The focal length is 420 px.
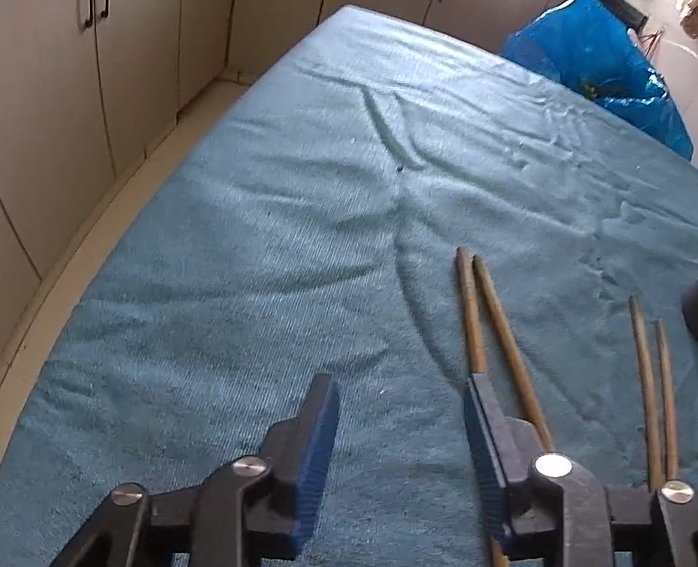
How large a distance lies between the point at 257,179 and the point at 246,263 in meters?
0.067

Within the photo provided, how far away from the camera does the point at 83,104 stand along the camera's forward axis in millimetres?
815

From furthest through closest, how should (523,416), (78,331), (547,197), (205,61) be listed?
(205,61) → (547,197) → (523,416) → (78,331)

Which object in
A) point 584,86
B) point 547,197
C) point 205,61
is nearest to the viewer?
point 547,197

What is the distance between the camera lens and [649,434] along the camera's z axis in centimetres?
20.3

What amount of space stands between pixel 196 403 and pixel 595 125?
0.537 m

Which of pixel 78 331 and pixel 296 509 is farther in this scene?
pixel 78 331

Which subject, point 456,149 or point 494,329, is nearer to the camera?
point 494,329

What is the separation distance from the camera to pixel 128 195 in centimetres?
116.6

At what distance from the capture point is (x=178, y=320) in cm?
19.1

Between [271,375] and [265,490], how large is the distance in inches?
4.42

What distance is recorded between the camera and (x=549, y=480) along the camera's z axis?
68 millimetres

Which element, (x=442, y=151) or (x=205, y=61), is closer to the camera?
(x=442, y=151)

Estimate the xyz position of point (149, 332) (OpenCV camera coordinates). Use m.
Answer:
(-0.095, 0.023, 0.183)

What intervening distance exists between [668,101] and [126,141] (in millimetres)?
1353

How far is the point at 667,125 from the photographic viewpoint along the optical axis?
0.543 meters

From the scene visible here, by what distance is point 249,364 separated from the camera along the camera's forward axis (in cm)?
18.8

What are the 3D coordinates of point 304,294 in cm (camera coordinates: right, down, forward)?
(-2.3, 0.5, 21.7)

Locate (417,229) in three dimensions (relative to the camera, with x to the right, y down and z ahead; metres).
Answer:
(0.043, -0.034, 0.262)

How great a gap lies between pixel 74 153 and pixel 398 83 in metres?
0.898

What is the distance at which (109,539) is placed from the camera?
59 millimetres

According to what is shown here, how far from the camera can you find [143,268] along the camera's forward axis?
0.202 meters

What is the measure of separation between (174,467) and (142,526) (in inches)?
3.90
